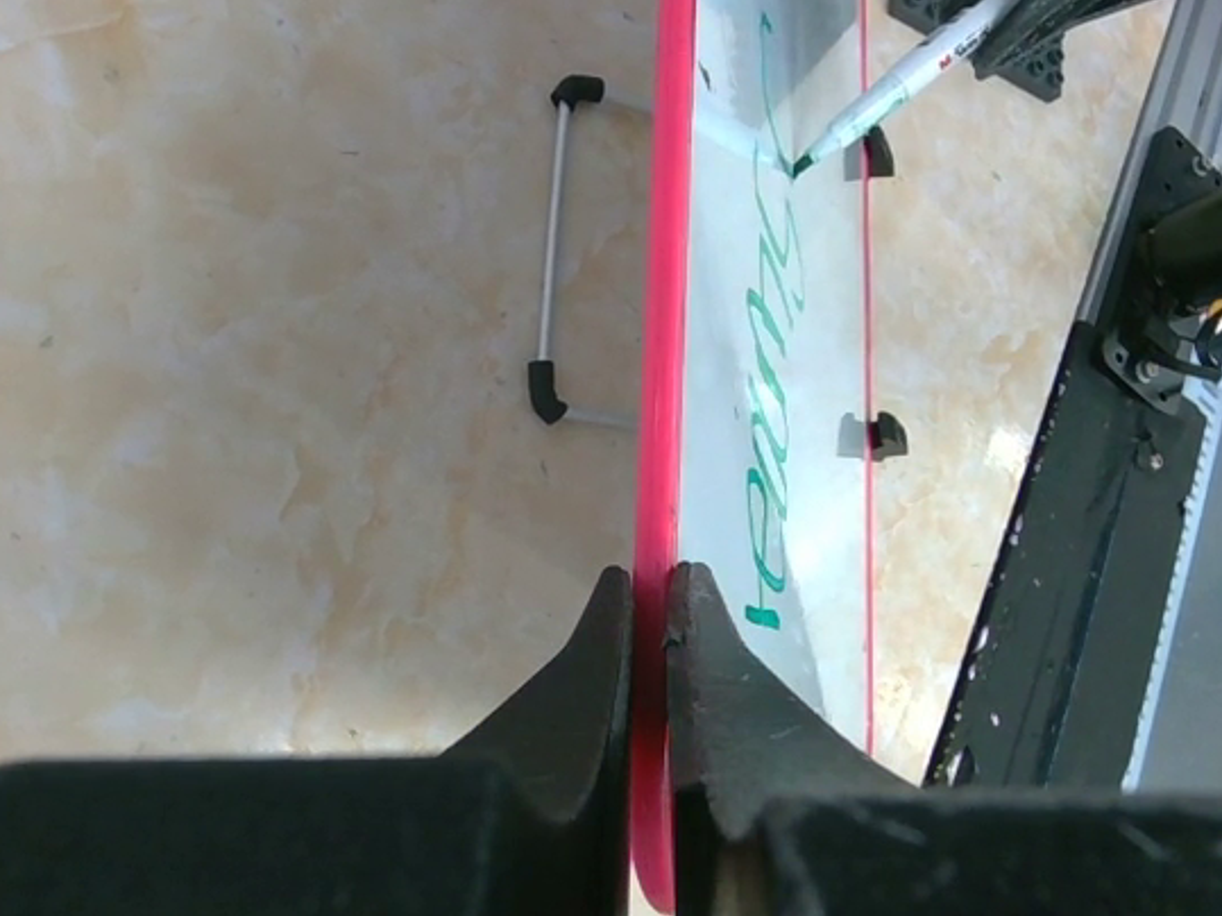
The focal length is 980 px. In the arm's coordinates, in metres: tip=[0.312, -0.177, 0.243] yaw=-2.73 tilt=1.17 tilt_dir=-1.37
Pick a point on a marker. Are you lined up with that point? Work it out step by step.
Marker: at (951, 41)
Where the gripper would land, going straight down: (381, 660)
Offset right in the picture ≈ 0.099 m
Offset up in the picture ≈ 0.151 m
Picture right, in the arm's axes = (cos(yaw), sin(yaw)) = (cos(-2.73), sin(-2.73)) = (-0.916, -0.400)
Picture up, in the arm's axes = (-sin(yaw), cos(yaw)) = (0.400, -0.916)
Move = offset right * picture right + offset up * picture up = 0.099 * (-0.916, -0.400) + 0.151 * (0.400, -0.916) = (-0.030, -0.178) m
New position = tip + move = (0.312, -0.177) + (-0.030, -0.178) = (0.282, -0.355) m
Distance to move = sqrt((-0.030)^2 + (-0.178)^2) = 0.181 m
Lined up (within 0.02 m)? 0.181 >= 0.02, so no
